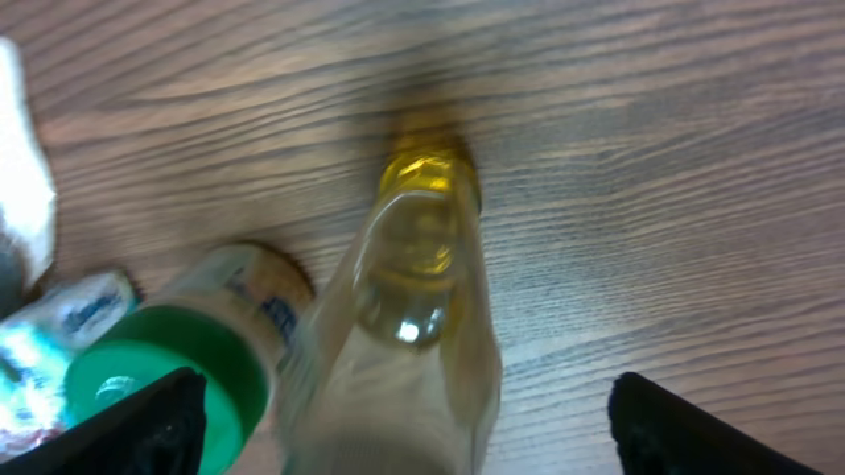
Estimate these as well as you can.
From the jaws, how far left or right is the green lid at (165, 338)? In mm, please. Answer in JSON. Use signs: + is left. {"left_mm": 85}
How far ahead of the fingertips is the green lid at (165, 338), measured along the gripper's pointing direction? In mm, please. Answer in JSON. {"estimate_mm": 42}
